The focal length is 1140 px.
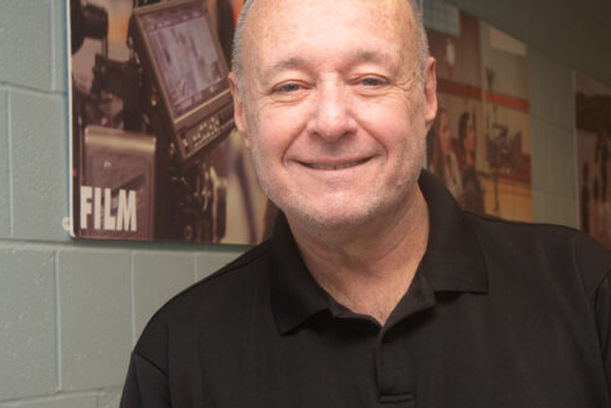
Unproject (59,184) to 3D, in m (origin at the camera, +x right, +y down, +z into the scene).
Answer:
(-0.43, -0.03, 1.96)

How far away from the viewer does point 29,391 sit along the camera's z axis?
1888mm

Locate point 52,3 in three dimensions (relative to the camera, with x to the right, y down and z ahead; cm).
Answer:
(-44, -35, 198)

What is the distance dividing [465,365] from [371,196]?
0.68 feet

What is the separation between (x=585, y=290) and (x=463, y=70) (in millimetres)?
2431

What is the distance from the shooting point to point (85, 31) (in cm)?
203

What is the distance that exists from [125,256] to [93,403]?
0.93ft

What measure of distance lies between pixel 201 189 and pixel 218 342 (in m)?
1.07

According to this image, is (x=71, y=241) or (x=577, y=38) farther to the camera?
(x=577, y=38)

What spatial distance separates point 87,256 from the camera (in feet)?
6.66

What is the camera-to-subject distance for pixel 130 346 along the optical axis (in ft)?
7.03

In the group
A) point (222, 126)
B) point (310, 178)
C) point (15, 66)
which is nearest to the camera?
point (310, 178)

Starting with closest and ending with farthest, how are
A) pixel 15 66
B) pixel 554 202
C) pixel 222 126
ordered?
1. pixel 15 66
2. pixel 222 126
3. pixel 554 202

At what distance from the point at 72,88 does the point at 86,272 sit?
328 millimetres

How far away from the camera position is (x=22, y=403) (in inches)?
73.5

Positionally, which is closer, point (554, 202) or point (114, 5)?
point (114, 5)

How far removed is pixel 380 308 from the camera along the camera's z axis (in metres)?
1.29

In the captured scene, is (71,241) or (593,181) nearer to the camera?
(71,241)

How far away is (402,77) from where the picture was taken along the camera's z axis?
1.26 metres

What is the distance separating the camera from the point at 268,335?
1270 millimetres

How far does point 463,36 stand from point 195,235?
64.8 inches

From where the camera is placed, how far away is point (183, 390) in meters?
1.26

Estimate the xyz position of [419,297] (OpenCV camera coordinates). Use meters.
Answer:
(0.12, 0.10, 1.24)
